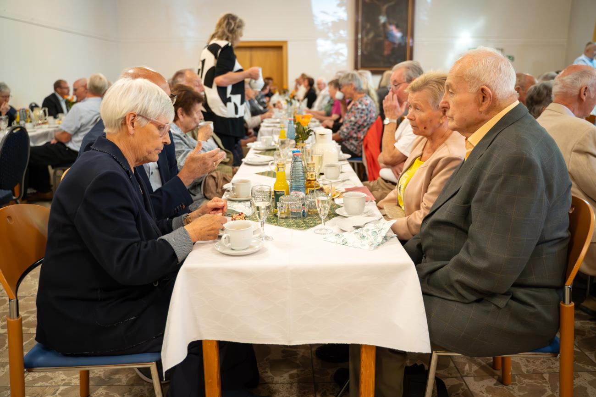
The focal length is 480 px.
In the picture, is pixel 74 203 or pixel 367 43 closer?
pixel 74 203

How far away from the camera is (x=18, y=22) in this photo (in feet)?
25.7

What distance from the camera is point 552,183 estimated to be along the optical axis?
1.46m

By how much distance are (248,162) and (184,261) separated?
5.84 feet

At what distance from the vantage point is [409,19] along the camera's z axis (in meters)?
11.6

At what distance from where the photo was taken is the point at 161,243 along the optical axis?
149 centimetres

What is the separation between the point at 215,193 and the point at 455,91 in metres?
1.76

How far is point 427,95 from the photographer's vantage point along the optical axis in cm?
225

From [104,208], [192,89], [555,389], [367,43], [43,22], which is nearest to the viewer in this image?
[104,208]

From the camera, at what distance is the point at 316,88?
11508 millimetres

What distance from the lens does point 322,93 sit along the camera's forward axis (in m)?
8.80

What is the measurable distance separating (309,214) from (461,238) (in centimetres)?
65

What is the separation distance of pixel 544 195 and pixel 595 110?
365 cm

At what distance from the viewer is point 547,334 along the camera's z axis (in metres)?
1.56

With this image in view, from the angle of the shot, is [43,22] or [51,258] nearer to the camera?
[51,258]

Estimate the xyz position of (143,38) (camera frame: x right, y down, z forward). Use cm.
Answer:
(-384, -399, 1194)

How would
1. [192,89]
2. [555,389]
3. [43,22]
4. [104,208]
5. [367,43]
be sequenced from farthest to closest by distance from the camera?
[367,43], [43,22], [192,89], [555,389], [104,208]

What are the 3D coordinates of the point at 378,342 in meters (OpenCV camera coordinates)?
(0.26, 0.46, 1.52)

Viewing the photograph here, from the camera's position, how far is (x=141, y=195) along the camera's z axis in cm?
168

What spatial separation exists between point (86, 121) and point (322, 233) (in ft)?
14.1

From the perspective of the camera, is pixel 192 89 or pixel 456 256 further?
pixel 192 89

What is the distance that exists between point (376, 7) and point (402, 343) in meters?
11.4

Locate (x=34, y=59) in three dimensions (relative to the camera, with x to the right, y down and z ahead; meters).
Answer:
(-4.56, -2.40, 8.28)
